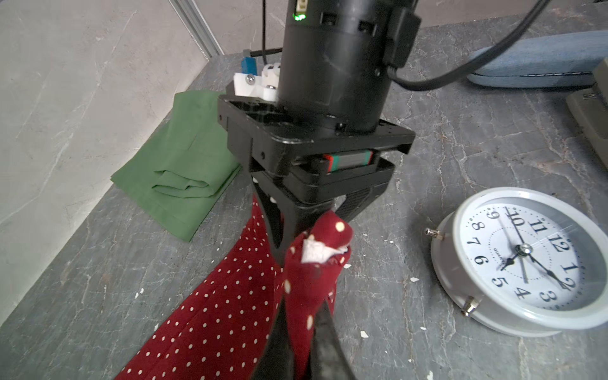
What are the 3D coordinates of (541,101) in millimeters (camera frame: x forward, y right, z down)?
(225, 253, -80)

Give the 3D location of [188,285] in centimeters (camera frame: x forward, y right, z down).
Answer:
(23.9, -12.9, 10.9)

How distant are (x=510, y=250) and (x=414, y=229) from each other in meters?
0.068

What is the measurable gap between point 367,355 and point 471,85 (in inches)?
11.82

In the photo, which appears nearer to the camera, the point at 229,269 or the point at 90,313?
the point at 229,269

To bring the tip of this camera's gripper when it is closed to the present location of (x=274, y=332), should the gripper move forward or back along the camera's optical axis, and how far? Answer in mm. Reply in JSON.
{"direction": "back", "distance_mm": 25}

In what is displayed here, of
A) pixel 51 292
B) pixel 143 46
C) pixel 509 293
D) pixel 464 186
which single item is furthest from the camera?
pixel 143 46

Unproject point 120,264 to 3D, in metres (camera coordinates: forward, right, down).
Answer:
(0.286, -0.247, 0.104)

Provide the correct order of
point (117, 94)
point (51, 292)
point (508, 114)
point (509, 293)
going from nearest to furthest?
point (509, 293)
point (508, 114)
point (51, 292)
point (117, 94)

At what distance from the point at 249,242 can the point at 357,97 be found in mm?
198

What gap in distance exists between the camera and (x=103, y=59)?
0.391 metres

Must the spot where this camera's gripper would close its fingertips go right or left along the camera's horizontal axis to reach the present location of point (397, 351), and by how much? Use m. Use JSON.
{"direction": "right", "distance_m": 0.071}

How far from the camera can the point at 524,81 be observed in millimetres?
227

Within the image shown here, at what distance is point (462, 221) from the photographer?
0.477 feet

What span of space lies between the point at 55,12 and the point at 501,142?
641mm

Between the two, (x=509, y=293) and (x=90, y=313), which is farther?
(x=90, y=313)

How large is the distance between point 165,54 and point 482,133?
2.017 feet

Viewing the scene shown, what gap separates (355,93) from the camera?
9.1 centimetres

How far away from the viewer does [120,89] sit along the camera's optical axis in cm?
42.0

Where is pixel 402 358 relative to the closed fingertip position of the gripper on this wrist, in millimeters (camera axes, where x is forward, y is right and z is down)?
(62, 73, 72)

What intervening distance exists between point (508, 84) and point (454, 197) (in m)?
0.146

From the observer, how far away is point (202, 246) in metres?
0.260

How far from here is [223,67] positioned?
1.623 feet

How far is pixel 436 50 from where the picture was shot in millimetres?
313

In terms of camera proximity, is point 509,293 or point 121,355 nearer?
point 509,293

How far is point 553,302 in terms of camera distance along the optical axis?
120 millimetres

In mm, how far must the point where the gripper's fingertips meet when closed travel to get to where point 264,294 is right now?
133
